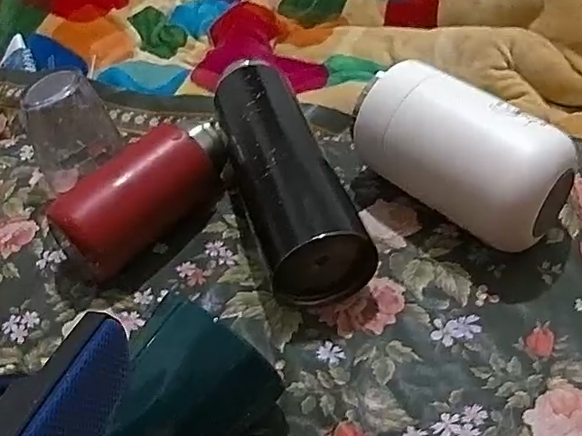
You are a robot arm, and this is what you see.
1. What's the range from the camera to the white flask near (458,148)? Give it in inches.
13 in
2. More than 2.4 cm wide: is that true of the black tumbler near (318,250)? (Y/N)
Y
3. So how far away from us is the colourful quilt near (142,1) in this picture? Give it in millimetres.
820 mm
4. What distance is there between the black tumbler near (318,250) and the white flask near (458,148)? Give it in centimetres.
10 cm
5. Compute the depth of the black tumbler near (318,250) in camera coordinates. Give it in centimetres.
29 cm
